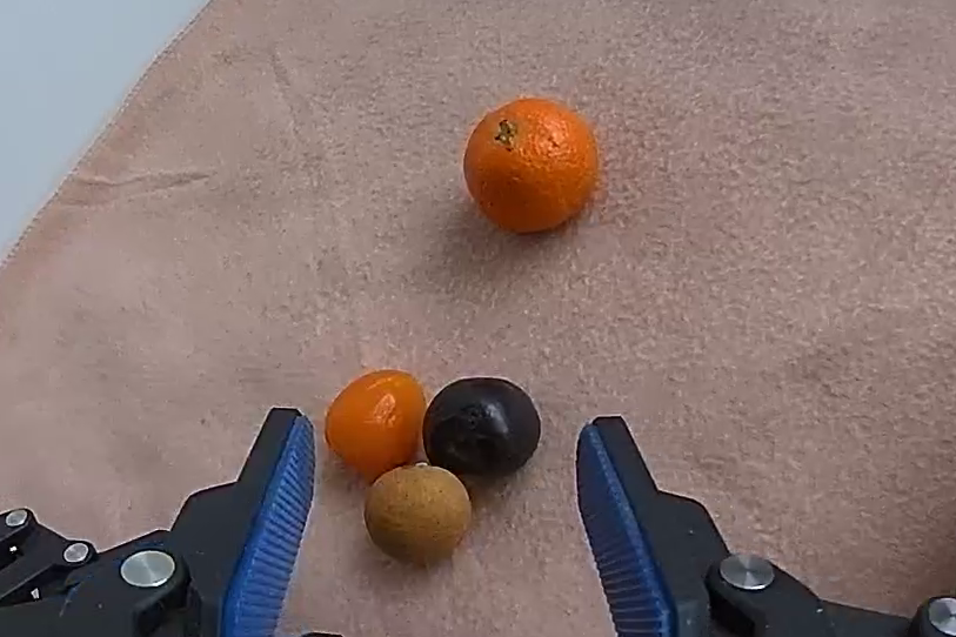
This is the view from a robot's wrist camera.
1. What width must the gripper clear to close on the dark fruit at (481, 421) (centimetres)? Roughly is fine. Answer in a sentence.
The width across the dark fruit at (481, 421) works out to 3 cm.
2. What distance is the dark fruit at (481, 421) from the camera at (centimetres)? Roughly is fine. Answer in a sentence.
Along the camera's viewing axis, the dark fruit at (481, 421) is 16 cm out.
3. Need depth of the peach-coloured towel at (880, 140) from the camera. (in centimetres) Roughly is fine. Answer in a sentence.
The peach-coloured towel at (880, 140) is at a depth of 17 cm.
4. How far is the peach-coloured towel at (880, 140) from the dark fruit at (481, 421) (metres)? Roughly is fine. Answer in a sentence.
The dark fruit at (481, 421) lies at a distance from the peach-coloured towel at (880, 140) of about 0.13 m.
